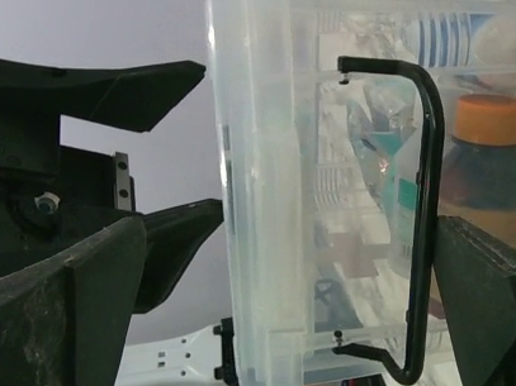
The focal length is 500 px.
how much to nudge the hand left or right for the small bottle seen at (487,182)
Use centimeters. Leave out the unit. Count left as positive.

-7.5

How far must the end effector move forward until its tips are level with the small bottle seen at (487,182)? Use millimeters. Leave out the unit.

34

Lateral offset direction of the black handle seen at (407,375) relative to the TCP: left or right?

right

